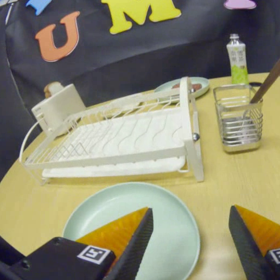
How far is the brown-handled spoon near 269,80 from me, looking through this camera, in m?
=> 0.18 metres
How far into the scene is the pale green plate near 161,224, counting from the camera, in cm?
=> 20 centimetres
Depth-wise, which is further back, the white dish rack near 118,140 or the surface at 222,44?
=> the surface at 222,44
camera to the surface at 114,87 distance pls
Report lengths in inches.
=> 34 inches
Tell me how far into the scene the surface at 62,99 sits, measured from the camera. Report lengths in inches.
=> 24 inches
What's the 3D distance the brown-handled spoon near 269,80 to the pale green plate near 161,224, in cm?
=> 27 centimetres
